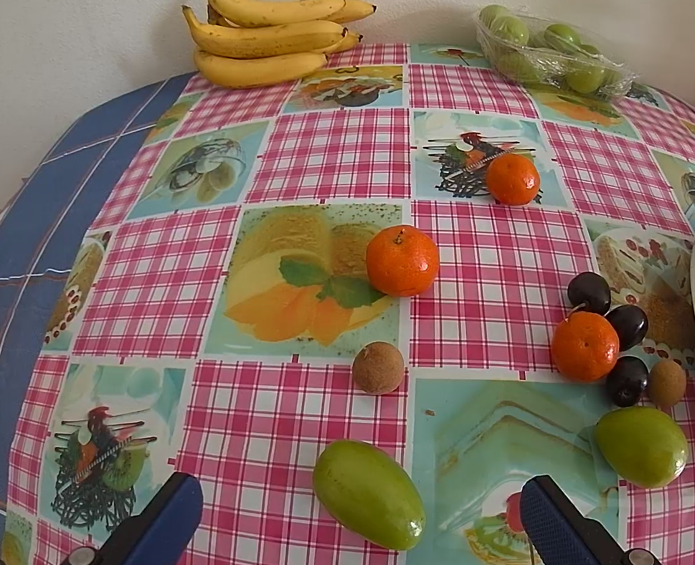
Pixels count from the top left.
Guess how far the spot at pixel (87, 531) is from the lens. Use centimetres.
The depth is 15.5 centimetres.

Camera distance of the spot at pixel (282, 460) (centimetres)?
17.2 centimetres, roughly.

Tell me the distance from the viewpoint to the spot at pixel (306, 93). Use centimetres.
Its depth is about 36.9 centimetres.

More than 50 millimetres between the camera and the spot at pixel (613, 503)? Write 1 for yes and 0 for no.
1

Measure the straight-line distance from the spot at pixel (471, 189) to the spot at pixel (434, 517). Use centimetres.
It comes to 21.5 centimetres.

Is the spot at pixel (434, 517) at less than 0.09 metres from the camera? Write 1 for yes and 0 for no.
0

